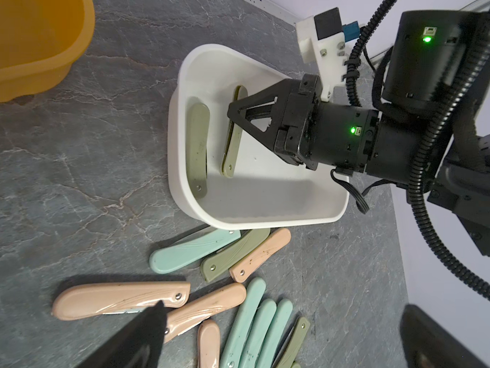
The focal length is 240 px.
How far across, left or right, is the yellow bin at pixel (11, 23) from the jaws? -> left by 0.199 m
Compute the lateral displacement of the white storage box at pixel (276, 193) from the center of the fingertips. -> right by 0.002 m
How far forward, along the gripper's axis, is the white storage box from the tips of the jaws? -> around 0.237 m
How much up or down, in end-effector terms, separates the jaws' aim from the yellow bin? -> up by 0.107 m
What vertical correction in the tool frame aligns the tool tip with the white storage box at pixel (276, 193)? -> down by 0.078 m
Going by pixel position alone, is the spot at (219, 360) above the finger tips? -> no
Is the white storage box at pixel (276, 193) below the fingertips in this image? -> no
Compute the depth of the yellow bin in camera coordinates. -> around 0.182 m
